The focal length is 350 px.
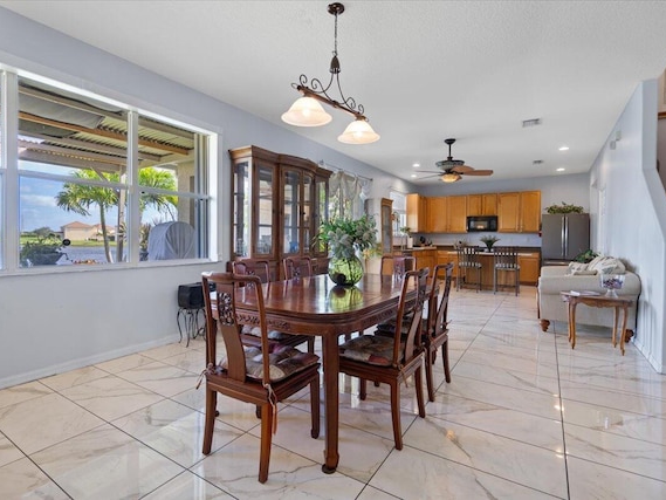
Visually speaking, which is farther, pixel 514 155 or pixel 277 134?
pixel 514 155

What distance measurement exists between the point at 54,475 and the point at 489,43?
13.1 ft

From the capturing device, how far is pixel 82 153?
10.1 ft

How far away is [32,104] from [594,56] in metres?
4.75

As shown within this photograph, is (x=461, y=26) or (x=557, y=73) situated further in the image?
(x=557, y=73)

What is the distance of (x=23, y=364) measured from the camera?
2.65 m

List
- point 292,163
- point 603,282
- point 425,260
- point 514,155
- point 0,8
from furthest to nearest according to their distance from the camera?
1. point 425,260
2. point 514,155
3. point 292,163
4. point 603,282
5. point 0,8

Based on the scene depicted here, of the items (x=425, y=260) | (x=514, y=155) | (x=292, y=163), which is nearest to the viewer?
(x=292, y=163)

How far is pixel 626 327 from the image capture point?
3.70 metres

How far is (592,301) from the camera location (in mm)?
3659

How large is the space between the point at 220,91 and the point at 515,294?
6.38 meters

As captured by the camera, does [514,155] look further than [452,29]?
Yes

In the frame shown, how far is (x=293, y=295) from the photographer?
2169mm

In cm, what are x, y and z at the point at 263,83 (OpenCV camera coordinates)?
(-73, -173, 366)

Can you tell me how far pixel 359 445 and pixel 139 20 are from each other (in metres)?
3.28

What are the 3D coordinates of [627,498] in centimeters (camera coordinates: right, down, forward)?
(127, 107, 155)

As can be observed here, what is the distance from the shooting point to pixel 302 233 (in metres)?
4.87

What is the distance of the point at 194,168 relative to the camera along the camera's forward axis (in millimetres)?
4081

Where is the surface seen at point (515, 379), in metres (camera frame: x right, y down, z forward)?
(1.45, 1.03, 2.84)

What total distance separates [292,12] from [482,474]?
9.96ft

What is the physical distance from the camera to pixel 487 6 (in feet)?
8.05

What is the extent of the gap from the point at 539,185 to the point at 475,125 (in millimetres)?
4944

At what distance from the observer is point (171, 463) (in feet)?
5.69
